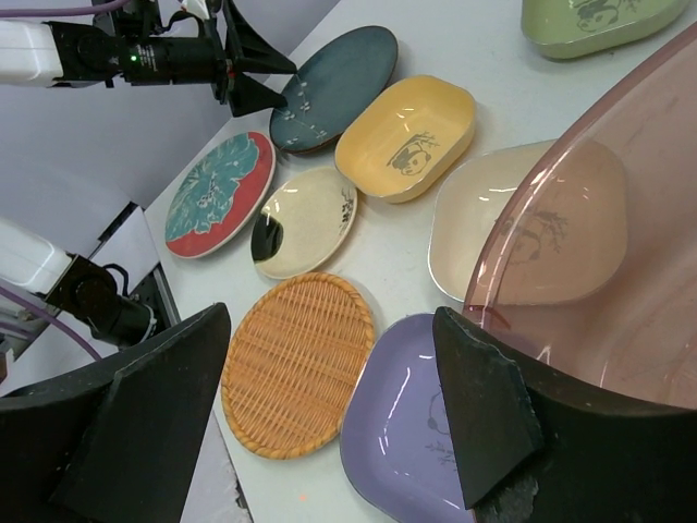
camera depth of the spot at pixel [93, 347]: 25 inches.
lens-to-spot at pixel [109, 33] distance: 19 inches.
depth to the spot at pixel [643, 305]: 11 inches.
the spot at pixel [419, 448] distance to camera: 13 inches.
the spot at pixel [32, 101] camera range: 25 inches.
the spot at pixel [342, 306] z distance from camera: 16 inches.
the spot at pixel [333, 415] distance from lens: 14 inches.
